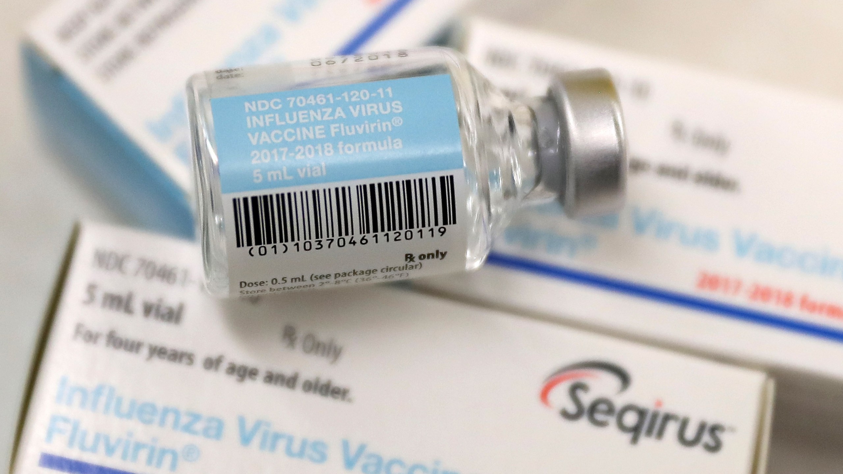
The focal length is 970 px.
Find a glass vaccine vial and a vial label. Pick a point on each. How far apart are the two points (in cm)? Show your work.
Glass vaccine vial: at (386, 165), depth ≈ 8.7 cm
Vial label: at (342, 183), depth ≈ 8.7 cm
Difference across the image ≈ 0.4 cm
Depth difference = 8.7 - 8.7 = 0.0 cm
Distance = sqrt(difference across the image^2 + depth difference^2) = sqrt(0.4^2 + 0.0^2) = 0.4 cm
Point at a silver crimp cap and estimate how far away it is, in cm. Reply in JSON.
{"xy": [583, 142], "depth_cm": 9.2}
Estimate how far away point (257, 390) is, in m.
0.097
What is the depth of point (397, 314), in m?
0.100
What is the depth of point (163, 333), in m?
0.098
